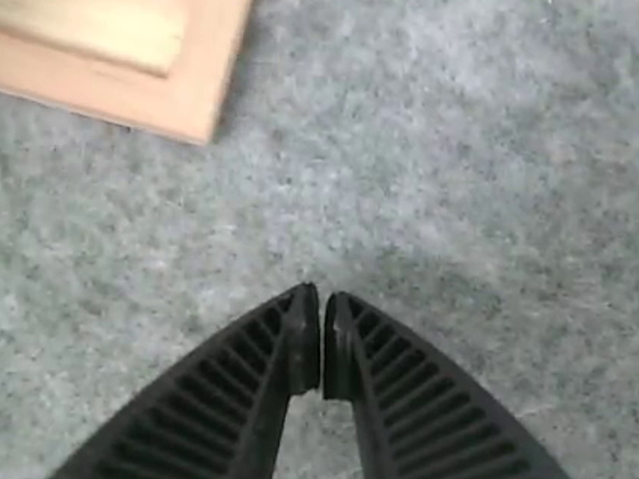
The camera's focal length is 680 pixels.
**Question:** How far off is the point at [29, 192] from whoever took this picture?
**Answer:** 143 millimetres

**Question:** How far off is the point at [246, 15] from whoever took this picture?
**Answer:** 141 millimetres

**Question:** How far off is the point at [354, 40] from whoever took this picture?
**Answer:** 148 millimetres

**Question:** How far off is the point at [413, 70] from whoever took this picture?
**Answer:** 149 millimetres

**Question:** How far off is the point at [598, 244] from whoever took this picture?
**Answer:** 151 millimetres

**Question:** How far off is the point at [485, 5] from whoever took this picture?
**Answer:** 150 millimetres

